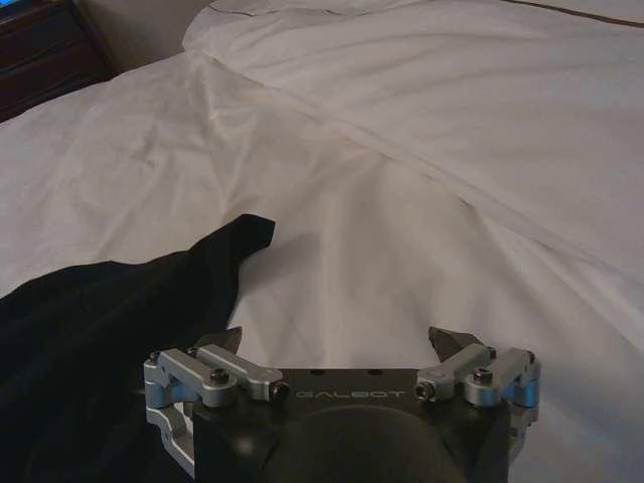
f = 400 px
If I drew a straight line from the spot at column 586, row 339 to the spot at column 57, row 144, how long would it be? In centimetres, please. Approximately 98.0 centimetres
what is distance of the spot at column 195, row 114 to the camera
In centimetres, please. Approximately 73.7 centimetres
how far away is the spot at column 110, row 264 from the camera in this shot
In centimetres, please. Approximately 39.9 centimetres
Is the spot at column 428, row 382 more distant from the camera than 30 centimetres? No
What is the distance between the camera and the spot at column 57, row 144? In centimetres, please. Approximately 83.9 centimetres
